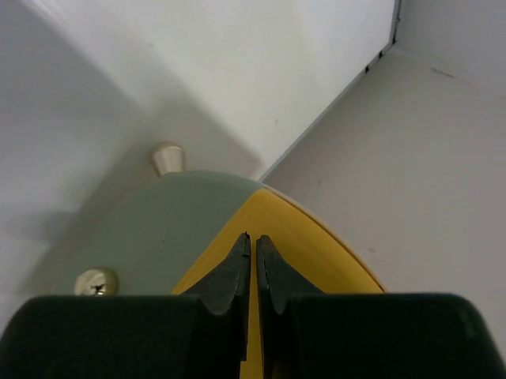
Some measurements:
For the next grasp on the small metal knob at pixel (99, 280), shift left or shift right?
Looks like left.
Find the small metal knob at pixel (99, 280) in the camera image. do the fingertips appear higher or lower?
In the camera image, the fingertips appear higher than the small metal knob at pixel (99, 280).
